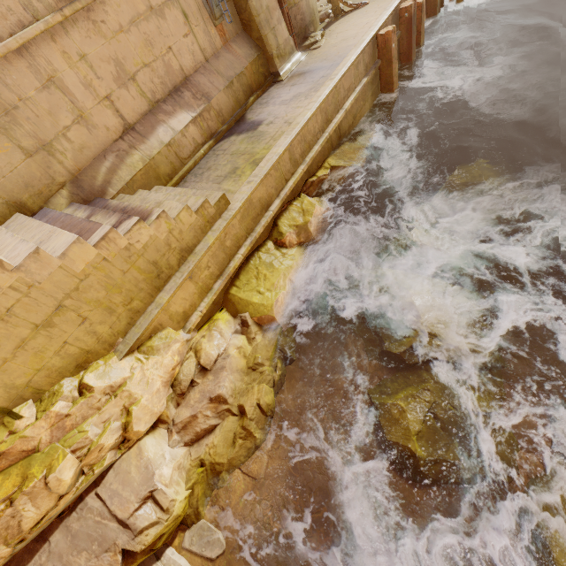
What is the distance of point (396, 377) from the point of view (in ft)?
14.3

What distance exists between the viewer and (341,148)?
7.61 metres

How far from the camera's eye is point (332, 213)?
269 inches

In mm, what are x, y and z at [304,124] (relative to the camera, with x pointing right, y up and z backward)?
(472, 3458, -6164)

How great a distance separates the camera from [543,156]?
641cm

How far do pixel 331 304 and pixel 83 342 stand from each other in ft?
13.8

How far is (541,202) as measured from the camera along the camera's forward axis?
5492 millimetres

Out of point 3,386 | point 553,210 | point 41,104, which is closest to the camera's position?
point 3,386

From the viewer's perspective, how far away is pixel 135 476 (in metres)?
3.73

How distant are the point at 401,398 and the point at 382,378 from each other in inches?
17.4

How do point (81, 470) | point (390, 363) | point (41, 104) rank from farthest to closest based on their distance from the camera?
point (41, 104)
point (390, 363)
point (81, 470)

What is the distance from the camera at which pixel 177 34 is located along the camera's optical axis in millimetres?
6309

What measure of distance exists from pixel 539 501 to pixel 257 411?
3.47 metres

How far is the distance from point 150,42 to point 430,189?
707 cm

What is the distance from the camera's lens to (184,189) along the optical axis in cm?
571

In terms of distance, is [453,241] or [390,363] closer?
[390,363]

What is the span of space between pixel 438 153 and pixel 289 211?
15.4 feet

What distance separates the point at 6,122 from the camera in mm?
4566

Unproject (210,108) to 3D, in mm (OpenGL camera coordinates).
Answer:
(-1789, 4282, -6938)

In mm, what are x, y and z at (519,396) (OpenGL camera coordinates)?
(3143, -1510, -3760)

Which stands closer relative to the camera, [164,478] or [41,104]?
[164,478]

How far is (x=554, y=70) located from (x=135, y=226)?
11598 millimetres

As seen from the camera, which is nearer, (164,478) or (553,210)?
(164,478)
